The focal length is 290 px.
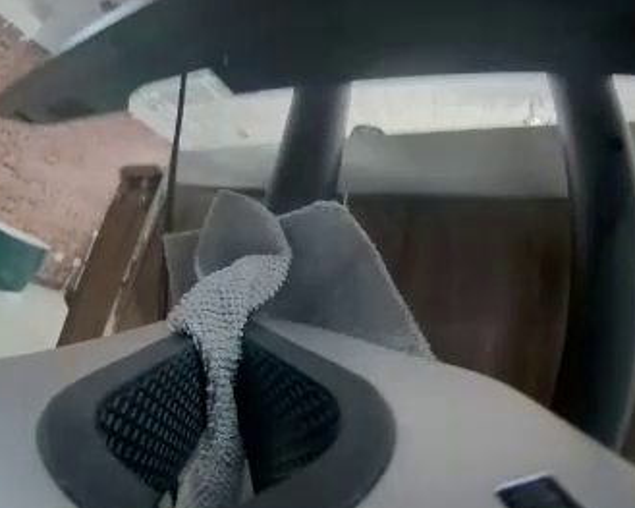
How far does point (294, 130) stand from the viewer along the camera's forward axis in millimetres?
213

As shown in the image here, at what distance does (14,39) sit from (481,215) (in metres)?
4.154

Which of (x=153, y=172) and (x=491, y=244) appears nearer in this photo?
(x=491, y=244)

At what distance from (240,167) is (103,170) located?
3716 millimetres

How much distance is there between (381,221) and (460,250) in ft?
0.294

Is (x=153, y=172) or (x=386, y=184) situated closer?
(x=386, y=184)

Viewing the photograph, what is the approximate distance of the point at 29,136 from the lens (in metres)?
1.993

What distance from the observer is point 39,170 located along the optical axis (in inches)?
87.41

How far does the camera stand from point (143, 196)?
1.948ft

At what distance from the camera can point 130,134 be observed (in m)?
3.244

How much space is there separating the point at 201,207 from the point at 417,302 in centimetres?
39.4

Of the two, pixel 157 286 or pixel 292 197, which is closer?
pixel 292 197

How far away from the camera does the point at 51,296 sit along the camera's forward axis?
2465 millimetres

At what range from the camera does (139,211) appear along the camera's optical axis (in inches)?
23.98

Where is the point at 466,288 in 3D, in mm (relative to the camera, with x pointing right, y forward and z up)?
(149, 305, -39)

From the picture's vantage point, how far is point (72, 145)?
2513 millimetres

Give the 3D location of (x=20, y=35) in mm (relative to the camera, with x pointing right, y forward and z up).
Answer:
(-3200, 1451, 2235)

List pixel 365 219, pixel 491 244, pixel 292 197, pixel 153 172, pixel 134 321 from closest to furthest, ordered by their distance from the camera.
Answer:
pixel 292 197 → pixel 491 244 → pixel 365 219 → pixel 134 321 → pixel 153 172

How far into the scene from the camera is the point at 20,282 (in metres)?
1.919

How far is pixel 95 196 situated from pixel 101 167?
0.404m

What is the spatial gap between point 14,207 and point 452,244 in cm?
379.8

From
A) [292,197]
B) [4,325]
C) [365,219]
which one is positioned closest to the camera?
[292,197]

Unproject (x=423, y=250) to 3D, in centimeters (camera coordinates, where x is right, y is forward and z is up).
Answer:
(11.4, 32.7, 0.1)
